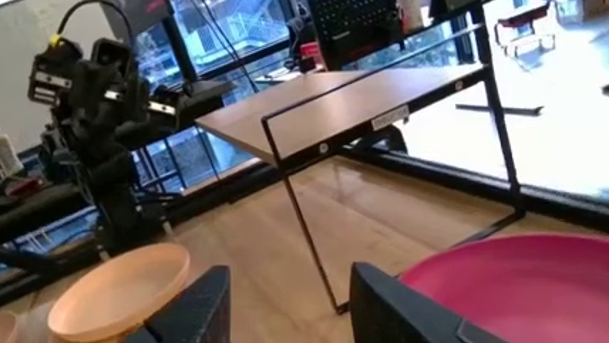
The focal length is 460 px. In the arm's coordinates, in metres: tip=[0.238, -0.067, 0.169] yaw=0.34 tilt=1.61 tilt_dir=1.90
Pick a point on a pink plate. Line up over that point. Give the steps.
Pink plate: at (585, 298)
Going straight down, the gripper lands: below the image
Gap right in the image ≈ 0.163 m
Gap up in the image ≈ 0.173 m
Image right, in the arm's axes = (cos(yaw), sin(yaw)) = (cos(0.34), sin(0.34)) = (0.943, 0.333)
Image up, in the arm's axes = (-sin(yaw), cos(yaw)) = (-0.333, 0.943)
Move = gap right * image right + gap up * image up = 0.163 * (0.943, 0.333) + 0.173 * (-0.333, 0.943) = (0.096, 0.217) m
Target = tip + move = (0.238, -0.067) + (0.096, 0.217) = (0.334, 0.150) m
Length of the move = sqrt(0.096^2 + 0.217^2) = 0.237 m
Already lined up (within 0.02 m)? 0.237 >= 0.02, so no
